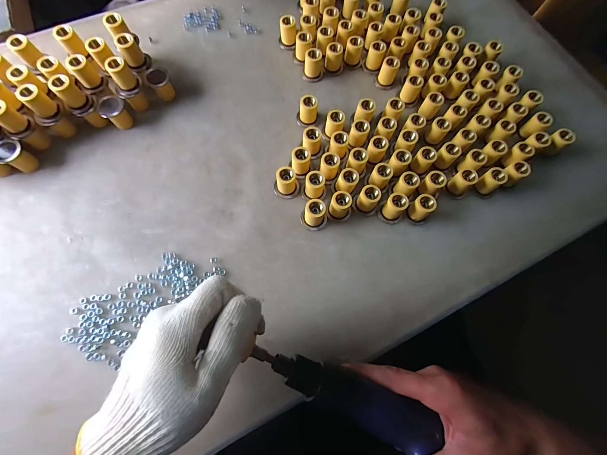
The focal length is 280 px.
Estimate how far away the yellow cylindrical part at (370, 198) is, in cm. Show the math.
Edges: (375, 185), (361, 212)
True size ≈ 3.5 cm
Size in pixels = √((375 - 361)² + (212 - 185)²) = 30 px
Depth = focal length × true size / size in pixels = 280 × 3.5 / 30 = 32.7 cm
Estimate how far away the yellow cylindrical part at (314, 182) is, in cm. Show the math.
Edges: (314, 170), (314, 198)
True size ≈ 3.3 cm
Size in pixels = 198 - 170 = 28 px
Depth = focal length × true size / size in pixels = 280 × 3.3 / 28 = 33.0 cm
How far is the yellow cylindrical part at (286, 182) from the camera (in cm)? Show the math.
Edges: (286, 166), (286, 198)
True size ≈ 3.8 cm
Size in pixels = 198 - 166 = 32 px
Depth = focal length × true size / size in pixels = 280 × 3.8 / 32 = 33.2 cm
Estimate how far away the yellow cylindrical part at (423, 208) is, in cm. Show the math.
Edges: (409, 219), (433, 197)
True size ≈ 3.8 cm
Size in pixels = √((433 - 409)² + (219 - 197)²) = 33 px
Depth = focal length × true size / size in pixels = 280 × 3.8 / 33 = 32.2 cm
